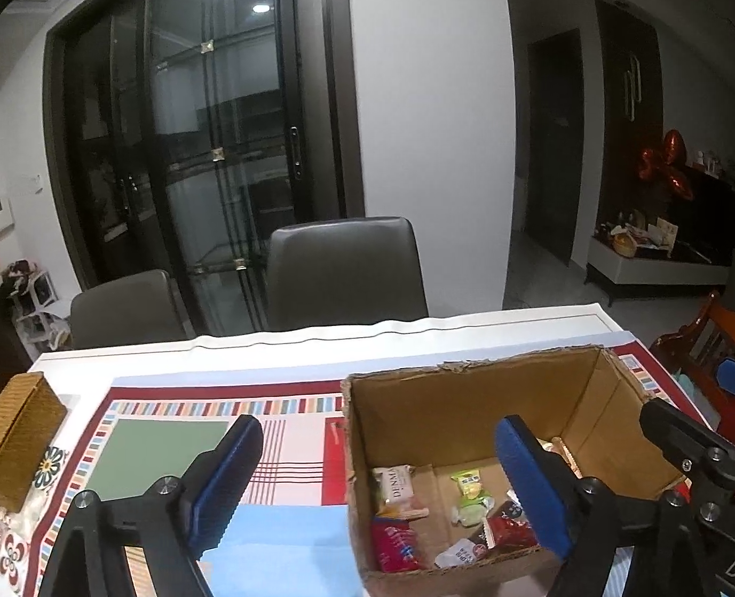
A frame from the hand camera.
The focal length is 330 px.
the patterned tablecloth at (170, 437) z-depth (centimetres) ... 36
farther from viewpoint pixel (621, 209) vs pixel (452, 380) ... pixel (621, 209)
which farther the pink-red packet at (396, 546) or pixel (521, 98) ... pixel (521, 98)
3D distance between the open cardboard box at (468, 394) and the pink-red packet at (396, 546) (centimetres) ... 14
